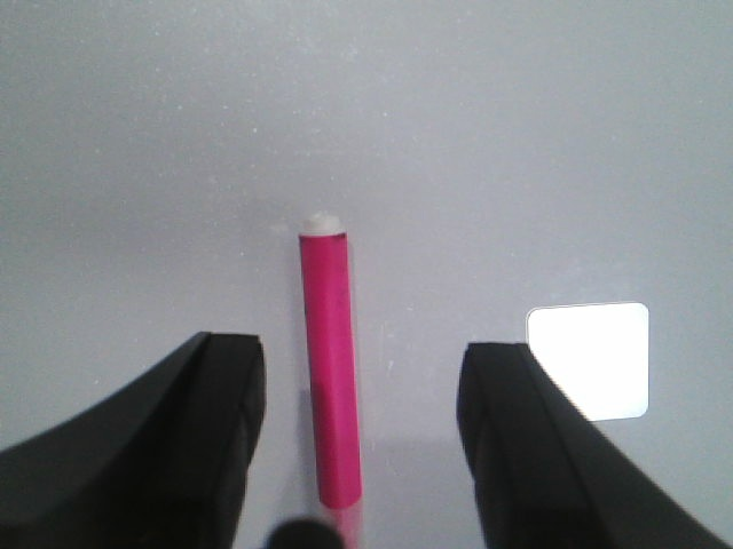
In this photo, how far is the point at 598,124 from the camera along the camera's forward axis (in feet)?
0.609

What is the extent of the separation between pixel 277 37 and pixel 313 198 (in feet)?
0.172

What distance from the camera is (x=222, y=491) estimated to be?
0.251ft

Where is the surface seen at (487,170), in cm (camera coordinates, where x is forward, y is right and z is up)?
(18.7, 4.0, 2.6)

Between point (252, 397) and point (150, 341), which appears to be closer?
point (252, 397)

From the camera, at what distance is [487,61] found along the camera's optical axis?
0.182 m

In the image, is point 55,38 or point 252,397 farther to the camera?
point 55,38

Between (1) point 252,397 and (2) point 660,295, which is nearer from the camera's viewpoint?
(1) point 252,397

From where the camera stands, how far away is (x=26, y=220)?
186 mm

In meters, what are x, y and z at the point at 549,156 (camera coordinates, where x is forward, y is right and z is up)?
(0.187, 0.060, 0.031)

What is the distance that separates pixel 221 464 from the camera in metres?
0.078

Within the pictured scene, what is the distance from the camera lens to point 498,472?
0.081 meters

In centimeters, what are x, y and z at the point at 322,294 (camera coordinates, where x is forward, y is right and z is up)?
(17.5, -1.4, -1.4)

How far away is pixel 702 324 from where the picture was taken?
0.195 metres

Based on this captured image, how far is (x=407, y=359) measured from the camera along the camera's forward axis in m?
0.193

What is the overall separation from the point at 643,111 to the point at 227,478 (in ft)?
0.562

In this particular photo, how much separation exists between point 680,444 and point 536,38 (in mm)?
149

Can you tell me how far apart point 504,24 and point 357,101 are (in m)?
0.053

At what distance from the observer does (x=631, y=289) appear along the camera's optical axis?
193 millimetres

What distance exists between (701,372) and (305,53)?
0.569 ft

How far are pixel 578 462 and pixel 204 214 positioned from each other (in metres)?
0.143
